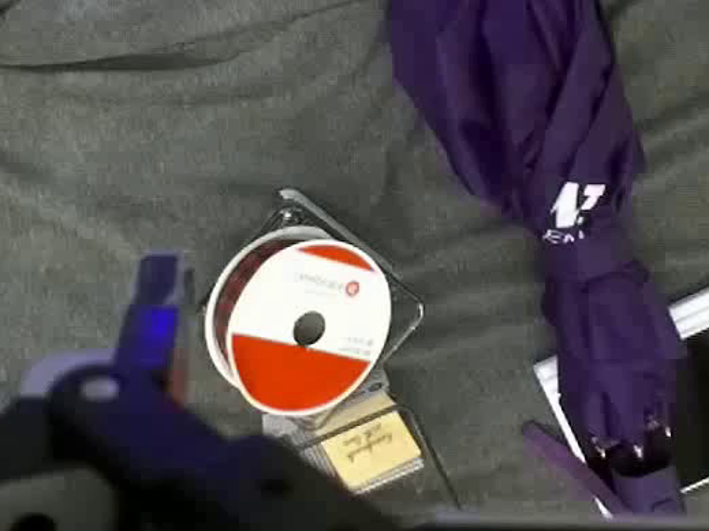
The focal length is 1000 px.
pixel (x=532, y=393) depth estimate - 0.674 metres
pixel (x=361, y=288) depth value - 0.546 metres
nearer of pixel (x=201, y=239) and pixel (x=269, y=250) - pixel (x=269, y=250)
more distant of pixel (x=138, y=52) / pixel (x=420, y=462) - pixel (x=420, y=462)
straight-line distance pixel (x=138, y=52) to pixel (x=420, y=462) - 0.322 metres
